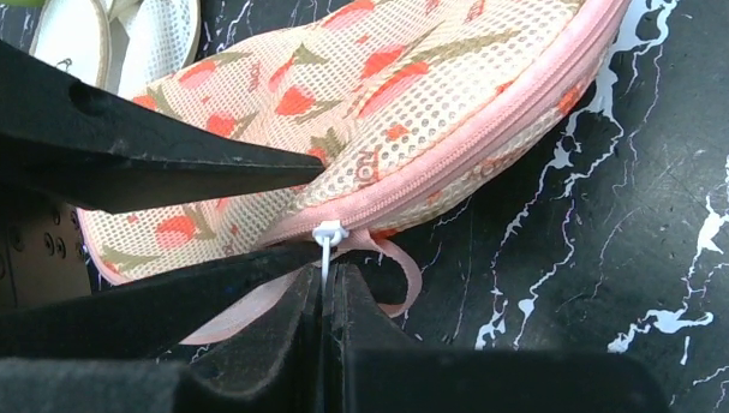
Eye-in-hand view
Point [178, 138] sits 0.13 m from the camera.
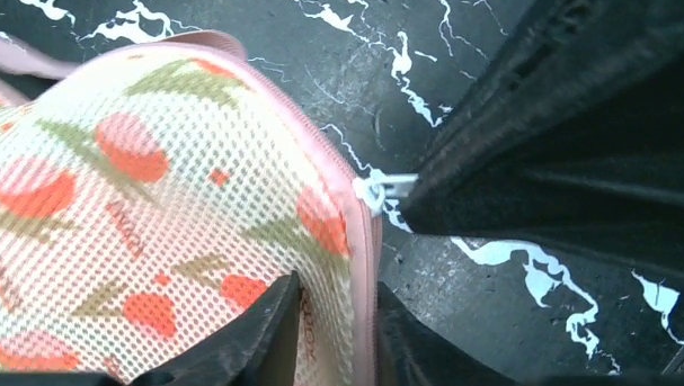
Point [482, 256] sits 0.24 m from the camera.
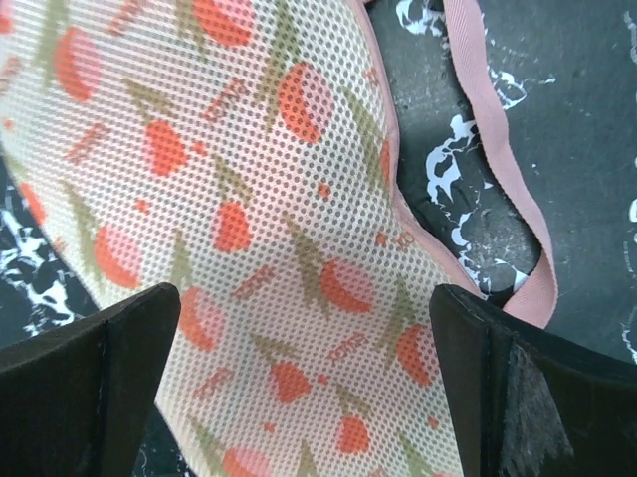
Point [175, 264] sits 0.19 m from the camera.
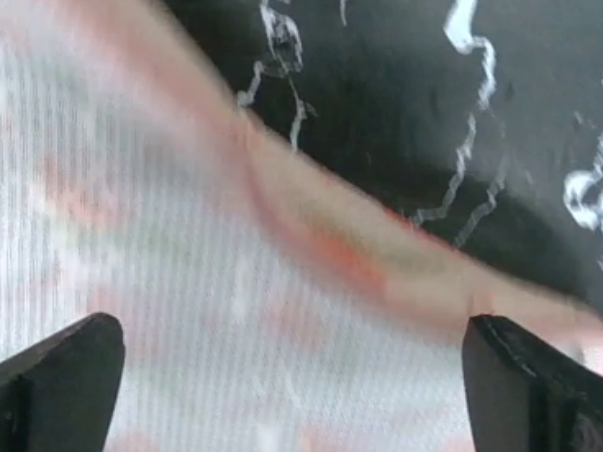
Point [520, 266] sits 0.21 m from the camera.
